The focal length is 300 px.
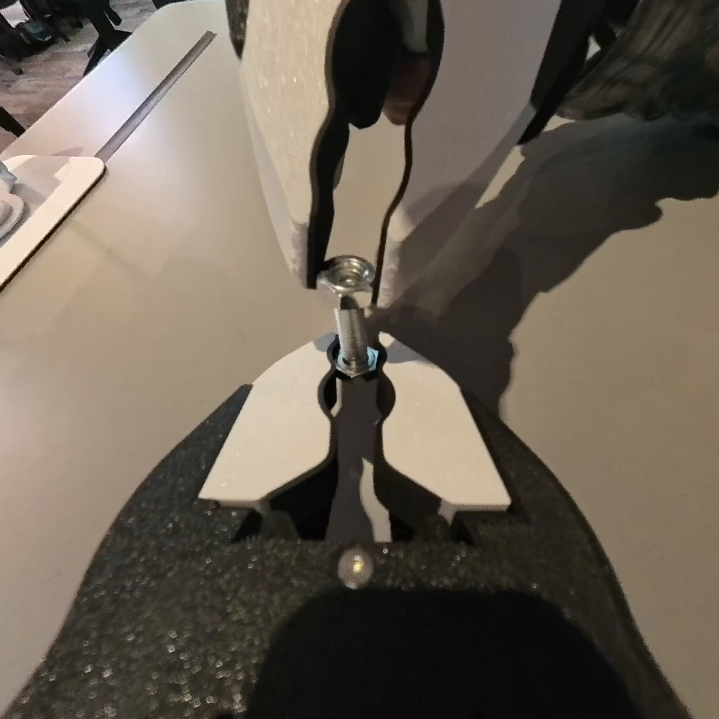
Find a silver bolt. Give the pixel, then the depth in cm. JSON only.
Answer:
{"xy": [349, 334], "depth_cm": 10.0}

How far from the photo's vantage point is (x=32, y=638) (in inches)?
5.87

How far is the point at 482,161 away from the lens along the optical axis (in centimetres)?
6.9

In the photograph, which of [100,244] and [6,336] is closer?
[6,336]

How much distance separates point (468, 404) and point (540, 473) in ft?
0.082

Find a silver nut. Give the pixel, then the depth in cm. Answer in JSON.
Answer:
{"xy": [346, 277], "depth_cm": 8.9}

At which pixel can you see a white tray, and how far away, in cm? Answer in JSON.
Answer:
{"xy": [50, 194], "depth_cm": 31.8}

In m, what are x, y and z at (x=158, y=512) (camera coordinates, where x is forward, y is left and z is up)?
(0.060, 0.040, -0.030)

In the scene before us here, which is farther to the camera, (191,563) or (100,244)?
(100,244)

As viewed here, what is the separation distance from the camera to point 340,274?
89mm

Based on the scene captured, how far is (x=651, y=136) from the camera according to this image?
9.39 inches

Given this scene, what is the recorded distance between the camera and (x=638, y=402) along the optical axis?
0.158 meters

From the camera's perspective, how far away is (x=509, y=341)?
182mm

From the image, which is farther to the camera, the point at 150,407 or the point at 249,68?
the point at 150,407

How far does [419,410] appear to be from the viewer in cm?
8.6

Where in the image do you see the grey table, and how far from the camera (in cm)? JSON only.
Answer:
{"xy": [155, 311], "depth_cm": 23.2}

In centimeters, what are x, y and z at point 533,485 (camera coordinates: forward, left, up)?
(6.7, -3.9, -2.8)

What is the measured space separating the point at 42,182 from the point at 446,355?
0.468 m

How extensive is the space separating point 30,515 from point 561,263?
36.3cm

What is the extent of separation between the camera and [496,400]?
0.552ft

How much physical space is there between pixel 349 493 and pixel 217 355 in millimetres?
127
